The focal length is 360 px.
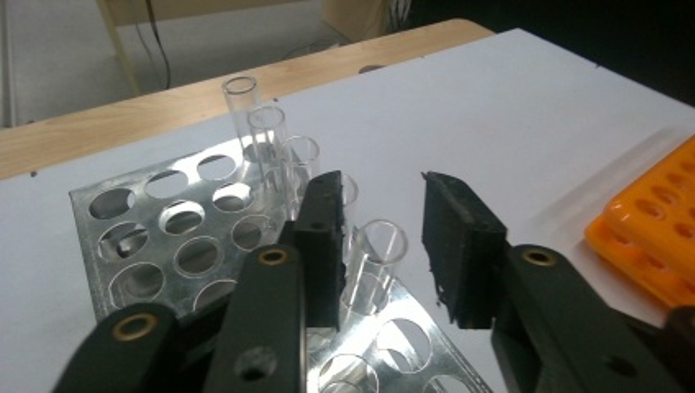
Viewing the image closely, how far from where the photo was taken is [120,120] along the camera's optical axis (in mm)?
342

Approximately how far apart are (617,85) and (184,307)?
1.663ft

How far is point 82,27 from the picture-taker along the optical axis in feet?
6.31

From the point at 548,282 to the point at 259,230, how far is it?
0.375 feet

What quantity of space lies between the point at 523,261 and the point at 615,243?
0.683 feet

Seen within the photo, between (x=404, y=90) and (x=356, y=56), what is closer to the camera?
(x=404, y=90)

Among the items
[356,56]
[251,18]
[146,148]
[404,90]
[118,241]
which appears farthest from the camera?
[251,18]

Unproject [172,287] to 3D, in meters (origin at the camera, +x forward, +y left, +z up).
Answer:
(0.130, 0.064, -0.033)

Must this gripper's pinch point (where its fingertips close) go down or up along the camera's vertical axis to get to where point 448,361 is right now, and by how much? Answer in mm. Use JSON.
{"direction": "down", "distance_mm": 54}

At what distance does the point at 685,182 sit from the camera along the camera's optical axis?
0.772ft

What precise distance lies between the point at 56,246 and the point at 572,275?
0.27 metres

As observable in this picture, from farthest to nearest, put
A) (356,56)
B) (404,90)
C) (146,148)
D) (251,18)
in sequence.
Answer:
1. (251,18)
2. (356,56)
3. (404,90)
4. (146,148)

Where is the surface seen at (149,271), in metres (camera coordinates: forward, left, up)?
(0.134, 0.075, -0.028)

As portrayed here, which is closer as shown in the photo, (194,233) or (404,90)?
(194,233)

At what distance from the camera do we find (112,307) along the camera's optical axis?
0.406ft

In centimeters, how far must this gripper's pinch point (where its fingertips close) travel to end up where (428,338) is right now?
5.4

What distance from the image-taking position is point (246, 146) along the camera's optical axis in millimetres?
181

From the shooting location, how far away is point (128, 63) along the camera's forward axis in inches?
52.61

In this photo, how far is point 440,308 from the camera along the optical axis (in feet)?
0.69

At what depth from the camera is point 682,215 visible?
21.2 cm

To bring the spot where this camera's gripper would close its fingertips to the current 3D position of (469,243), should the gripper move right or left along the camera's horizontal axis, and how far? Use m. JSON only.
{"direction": "right", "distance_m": 0.017}

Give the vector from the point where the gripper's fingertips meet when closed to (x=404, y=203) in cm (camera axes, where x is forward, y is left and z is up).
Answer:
(15.6, -3.3, -0.3)

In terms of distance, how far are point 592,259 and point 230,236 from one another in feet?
0.79

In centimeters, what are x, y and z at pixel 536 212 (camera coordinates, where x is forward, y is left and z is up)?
(27.1, -14.5, -1.2)

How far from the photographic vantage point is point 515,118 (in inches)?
14.03

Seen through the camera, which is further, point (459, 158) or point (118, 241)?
point (459, 158)

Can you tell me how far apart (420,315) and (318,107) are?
25.7 centimetres
